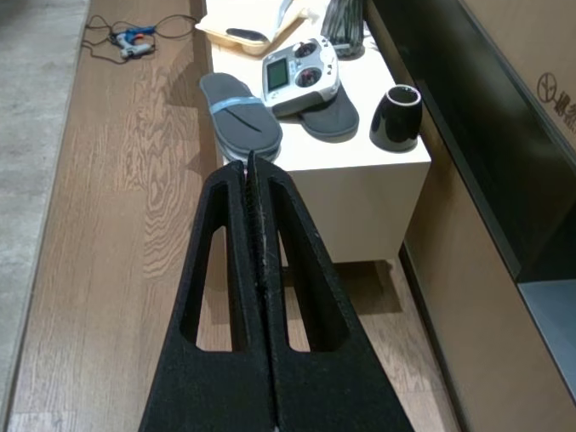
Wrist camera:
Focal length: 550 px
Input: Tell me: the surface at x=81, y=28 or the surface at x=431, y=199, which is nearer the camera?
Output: The surface at x=431, y=199
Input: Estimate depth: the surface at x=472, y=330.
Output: Roughly 1070 mm
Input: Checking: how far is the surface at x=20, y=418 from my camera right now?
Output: Roughly 1043 mm
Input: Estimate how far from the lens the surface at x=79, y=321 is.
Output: Roughly 1199 mm
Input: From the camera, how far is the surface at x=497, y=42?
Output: Roughly 969 mm
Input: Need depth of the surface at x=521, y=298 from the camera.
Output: Roughly 881 mm
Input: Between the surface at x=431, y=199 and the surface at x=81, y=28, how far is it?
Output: Roughly 1513 mm
